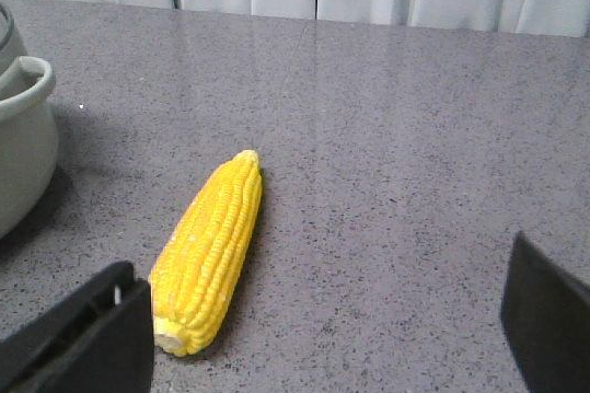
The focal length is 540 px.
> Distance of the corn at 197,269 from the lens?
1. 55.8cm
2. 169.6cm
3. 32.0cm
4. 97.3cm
3
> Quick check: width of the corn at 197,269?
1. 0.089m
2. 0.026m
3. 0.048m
3
